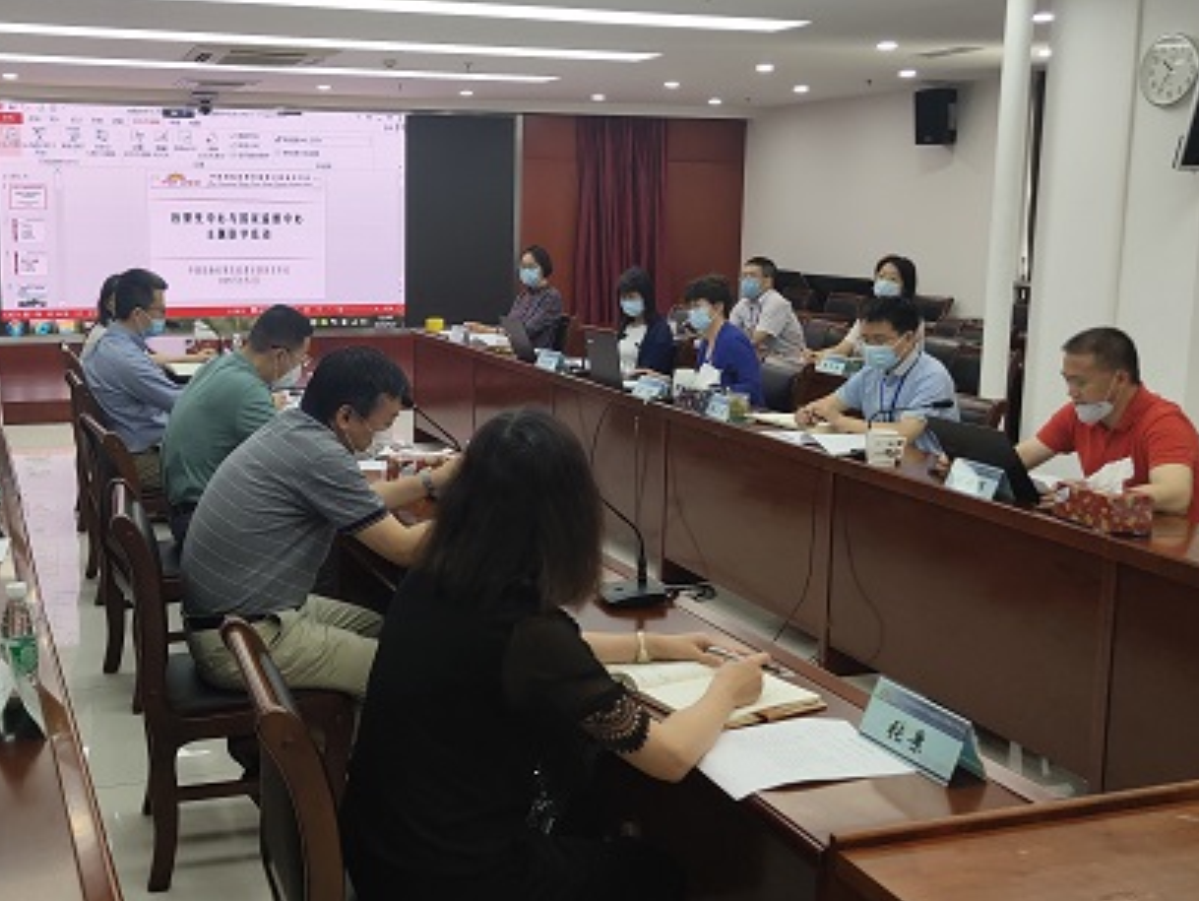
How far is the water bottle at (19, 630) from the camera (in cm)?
249.3
